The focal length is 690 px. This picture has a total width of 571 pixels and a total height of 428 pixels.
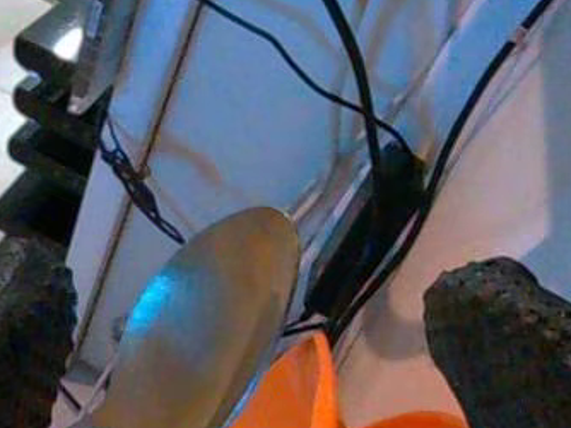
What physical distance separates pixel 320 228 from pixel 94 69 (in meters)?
0.212

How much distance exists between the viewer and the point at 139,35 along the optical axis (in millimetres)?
463

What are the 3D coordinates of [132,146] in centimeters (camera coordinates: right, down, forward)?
(-12.2, -5.4, 52.9)

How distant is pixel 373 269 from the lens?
0.460 metres

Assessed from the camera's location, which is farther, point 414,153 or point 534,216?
point 414,153

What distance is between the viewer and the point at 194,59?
19.03 inches

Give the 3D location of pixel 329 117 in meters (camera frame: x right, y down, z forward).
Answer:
(0.029, -0.068, 0.486)

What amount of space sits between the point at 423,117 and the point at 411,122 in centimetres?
1.0

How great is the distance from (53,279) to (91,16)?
37.0cm

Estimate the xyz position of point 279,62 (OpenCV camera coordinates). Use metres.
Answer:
(-0.005, -0.104, 0.470)

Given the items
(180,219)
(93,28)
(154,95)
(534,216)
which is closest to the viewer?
(534,216)

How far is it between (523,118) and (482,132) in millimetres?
49

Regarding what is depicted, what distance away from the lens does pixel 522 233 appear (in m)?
0.289

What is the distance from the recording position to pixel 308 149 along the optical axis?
51.1 centimetres

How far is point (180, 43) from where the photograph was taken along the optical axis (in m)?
0.467

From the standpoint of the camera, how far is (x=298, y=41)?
1.501 ft

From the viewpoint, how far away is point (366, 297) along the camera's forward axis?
1.476ft

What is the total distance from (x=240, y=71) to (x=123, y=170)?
126 mm

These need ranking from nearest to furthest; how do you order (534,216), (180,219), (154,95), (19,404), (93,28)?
(19,404)
(534,216)
(93,28)
(154,95)
(180,219)

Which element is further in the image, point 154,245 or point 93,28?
point 154,245

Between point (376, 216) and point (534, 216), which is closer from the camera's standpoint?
point (534, 216)

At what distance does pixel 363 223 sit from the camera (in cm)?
45.7

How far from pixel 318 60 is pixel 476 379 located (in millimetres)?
389
